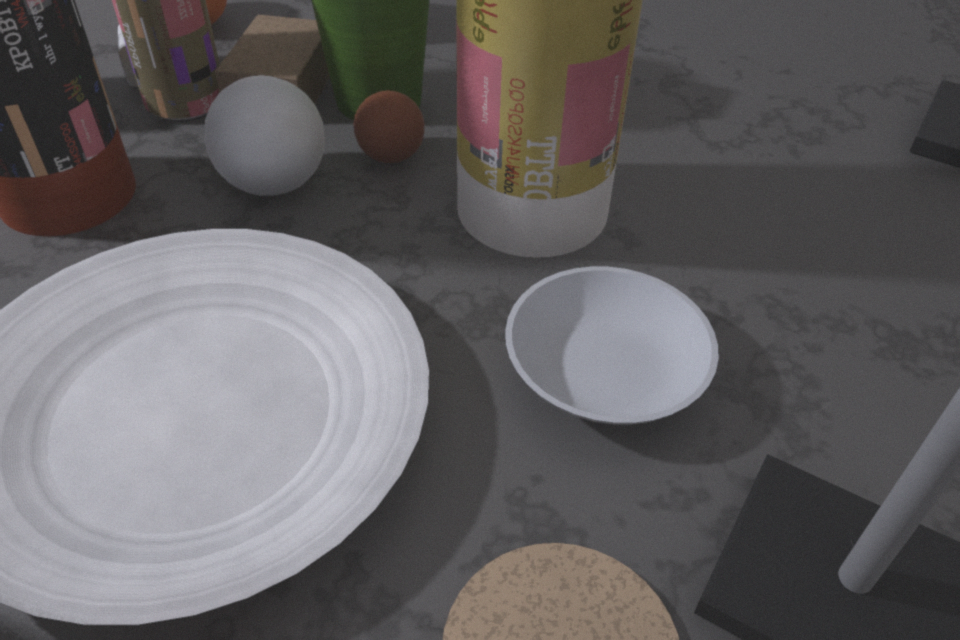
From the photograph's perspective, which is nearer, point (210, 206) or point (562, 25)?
point (562, 25)

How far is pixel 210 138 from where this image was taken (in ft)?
1.510

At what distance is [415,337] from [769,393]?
0.169 meters

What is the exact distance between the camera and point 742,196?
50.6 cm

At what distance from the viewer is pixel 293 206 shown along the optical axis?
49.2 cm

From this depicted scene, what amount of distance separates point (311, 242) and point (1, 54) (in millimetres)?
166

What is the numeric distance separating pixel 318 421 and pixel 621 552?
14.3 cm

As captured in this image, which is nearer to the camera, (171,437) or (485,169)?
(171,437)

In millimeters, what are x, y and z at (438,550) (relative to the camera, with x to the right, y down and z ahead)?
(-17, 93, 340)

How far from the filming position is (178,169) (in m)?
0.515

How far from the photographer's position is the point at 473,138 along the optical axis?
1.410 ft

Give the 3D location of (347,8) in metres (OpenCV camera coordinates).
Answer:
(-0.077, -0.180, 0.488)

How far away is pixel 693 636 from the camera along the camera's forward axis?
0.317 m

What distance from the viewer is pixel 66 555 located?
32.4 cm

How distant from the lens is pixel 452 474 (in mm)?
366

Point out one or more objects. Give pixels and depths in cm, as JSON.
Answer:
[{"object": "bowl", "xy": [611, 345], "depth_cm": 41.4}, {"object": "ball", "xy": [389, 127], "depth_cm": 49.1}]

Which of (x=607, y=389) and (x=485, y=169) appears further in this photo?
(x=485, y=169)

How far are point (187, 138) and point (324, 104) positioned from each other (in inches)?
3.62
